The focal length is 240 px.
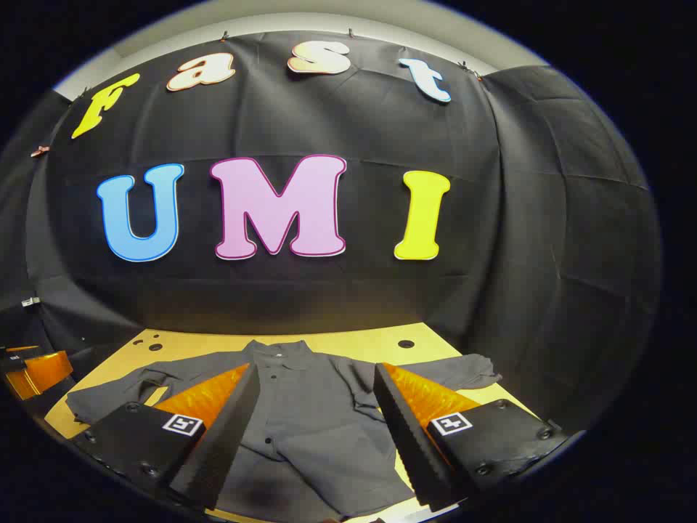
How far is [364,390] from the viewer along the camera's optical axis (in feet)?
1.505

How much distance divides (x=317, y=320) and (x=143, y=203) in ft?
2.264

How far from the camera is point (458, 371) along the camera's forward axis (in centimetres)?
50.9

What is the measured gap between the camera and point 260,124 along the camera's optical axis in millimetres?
492

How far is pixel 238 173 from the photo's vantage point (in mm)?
516

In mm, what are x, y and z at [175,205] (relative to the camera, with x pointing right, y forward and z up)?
(-460, 483, 181)

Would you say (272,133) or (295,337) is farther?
(295,337)

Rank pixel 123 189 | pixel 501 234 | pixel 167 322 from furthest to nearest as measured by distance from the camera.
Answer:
pixel 501 234, pixel 167 322, pixel 123 189

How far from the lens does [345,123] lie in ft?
1.831

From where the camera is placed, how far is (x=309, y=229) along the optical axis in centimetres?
62.6

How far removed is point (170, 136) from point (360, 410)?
914mm

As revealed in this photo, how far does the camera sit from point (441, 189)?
0.694 meters

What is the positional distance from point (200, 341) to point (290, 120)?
0.841m

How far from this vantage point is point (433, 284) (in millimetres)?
805

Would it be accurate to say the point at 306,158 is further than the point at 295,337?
No

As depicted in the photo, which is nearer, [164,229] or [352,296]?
[164,229]

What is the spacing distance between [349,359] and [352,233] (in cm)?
41.2

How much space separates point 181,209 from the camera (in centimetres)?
49.7

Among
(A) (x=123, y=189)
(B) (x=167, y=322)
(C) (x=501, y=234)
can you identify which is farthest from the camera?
(C) (x=501, y=234)

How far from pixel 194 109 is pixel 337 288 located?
77.0 centimetres

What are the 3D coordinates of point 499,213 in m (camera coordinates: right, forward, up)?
(0.618, 0.780, 0.217)

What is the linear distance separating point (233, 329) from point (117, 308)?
1.574ft

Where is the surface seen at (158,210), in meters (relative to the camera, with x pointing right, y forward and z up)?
(-0.511, 0.465, 0.168)
